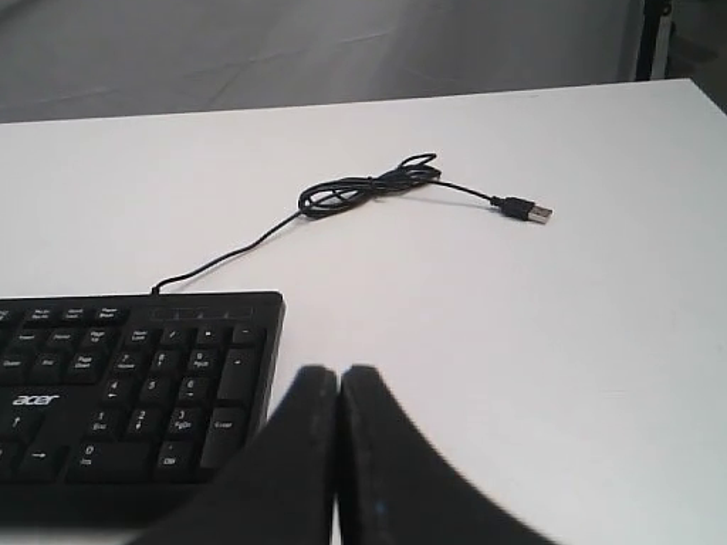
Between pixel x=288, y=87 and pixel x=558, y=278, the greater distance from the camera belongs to pixel x=288, y=87.
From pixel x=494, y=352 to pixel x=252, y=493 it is 31.8 cm.
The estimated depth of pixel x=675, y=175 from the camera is 52.2 cm.
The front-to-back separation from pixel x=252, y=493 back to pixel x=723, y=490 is 23.2 cm.
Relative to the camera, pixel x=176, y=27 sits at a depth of 108.5 cm.
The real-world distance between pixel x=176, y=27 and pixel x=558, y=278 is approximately 86.6 cm.
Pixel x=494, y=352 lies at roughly 38.2 cm from the camera.
